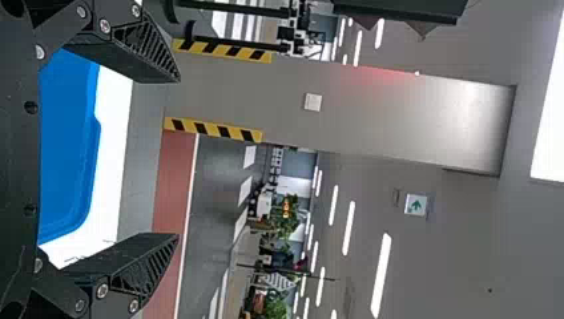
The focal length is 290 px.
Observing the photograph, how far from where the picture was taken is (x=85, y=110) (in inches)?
11.83

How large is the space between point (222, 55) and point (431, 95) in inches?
65.26

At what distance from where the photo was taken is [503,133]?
2.201 m

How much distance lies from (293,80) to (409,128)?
97.4 cm

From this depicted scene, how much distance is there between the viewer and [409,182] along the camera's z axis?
387.5 centimetres

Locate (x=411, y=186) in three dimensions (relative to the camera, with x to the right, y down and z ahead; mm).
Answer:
(1709, 376, 3792)

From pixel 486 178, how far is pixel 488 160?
0.794 feet

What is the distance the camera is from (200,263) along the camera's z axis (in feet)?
13.717

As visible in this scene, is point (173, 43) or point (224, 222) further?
point (224, 222)

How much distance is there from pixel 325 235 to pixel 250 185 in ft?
9.971

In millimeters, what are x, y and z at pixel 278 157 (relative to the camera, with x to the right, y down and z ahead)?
(-180, -43, 14196)

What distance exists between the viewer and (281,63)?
2.253m

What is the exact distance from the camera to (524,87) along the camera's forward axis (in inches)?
82.79

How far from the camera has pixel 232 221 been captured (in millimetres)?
6439

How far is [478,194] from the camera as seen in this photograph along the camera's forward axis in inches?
96.11

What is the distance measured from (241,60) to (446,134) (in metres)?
1.699

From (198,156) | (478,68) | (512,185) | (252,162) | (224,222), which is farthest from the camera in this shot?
(252,162)

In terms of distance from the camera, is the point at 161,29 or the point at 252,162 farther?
the point at 252,162

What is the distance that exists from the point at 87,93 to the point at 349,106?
2.101m

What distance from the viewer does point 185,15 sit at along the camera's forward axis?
2.463 meters

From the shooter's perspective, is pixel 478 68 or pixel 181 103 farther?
pixel 478 68

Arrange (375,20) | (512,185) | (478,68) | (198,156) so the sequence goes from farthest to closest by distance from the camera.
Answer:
(198,156), (478,68), (512,185), (375,20)

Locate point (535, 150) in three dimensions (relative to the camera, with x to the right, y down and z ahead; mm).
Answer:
(1694, -50, 1908)
